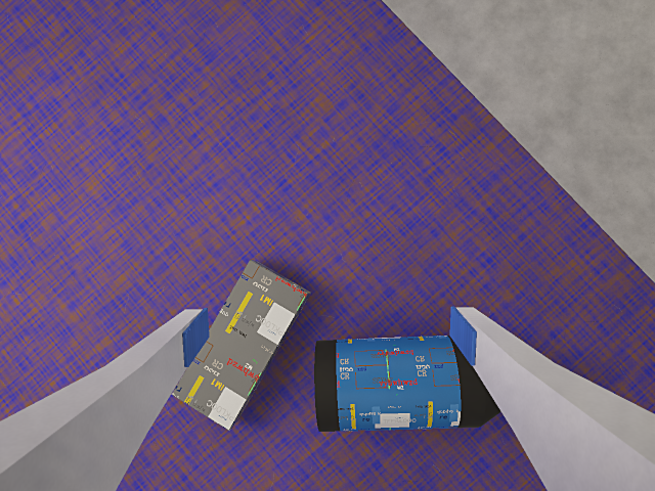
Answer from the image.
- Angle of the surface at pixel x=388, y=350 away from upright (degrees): 35
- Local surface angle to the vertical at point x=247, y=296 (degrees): 90
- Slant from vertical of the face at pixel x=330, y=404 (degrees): 78
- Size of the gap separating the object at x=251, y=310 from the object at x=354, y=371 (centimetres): 2.4
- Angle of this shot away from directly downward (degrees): 6
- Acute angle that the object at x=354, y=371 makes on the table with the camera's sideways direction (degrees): 3
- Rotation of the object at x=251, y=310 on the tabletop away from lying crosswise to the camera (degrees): 60
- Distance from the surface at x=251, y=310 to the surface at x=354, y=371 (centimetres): 9.5
